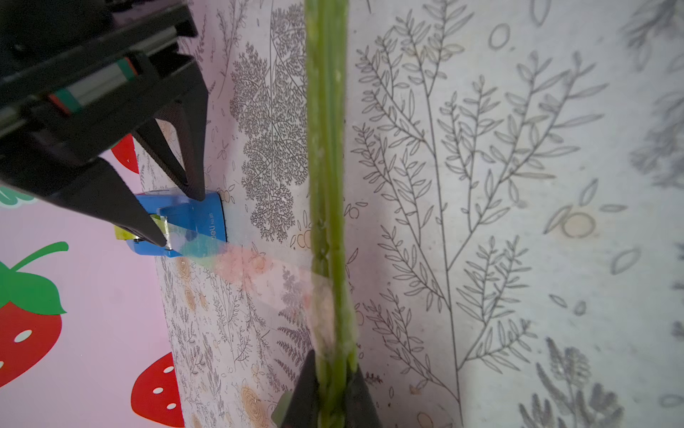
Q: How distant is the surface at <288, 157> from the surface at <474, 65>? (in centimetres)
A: 10.2
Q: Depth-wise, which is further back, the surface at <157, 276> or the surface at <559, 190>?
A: surface at <157, 276>
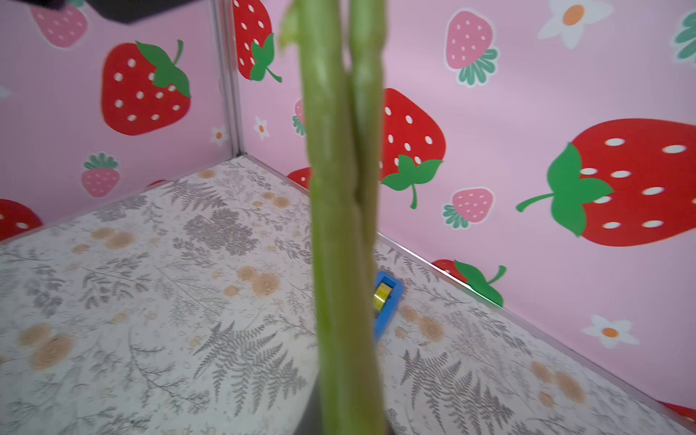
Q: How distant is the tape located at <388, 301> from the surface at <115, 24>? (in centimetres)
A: 67.8
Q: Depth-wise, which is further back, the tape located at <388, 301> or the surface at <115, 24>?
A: surface at <115, 24>
